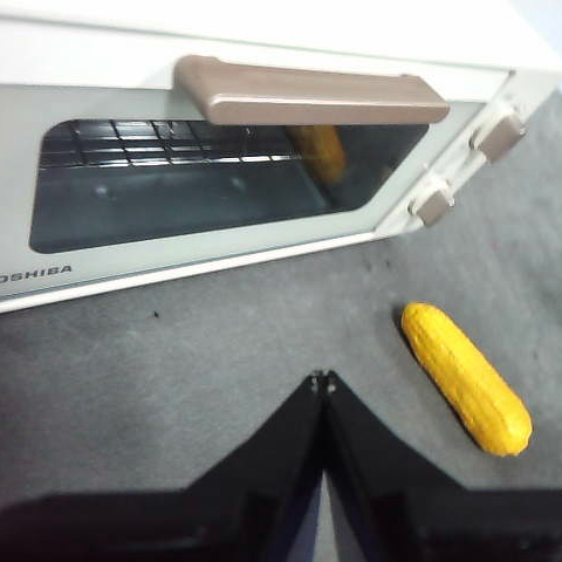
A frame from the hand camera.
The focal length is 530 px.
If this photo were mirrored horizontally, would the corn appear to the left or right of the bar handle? Left
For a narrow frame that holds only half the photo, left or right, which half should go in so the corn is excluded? Left
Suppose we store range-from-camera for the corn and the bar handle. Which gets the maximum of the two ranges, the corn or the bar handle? The corn
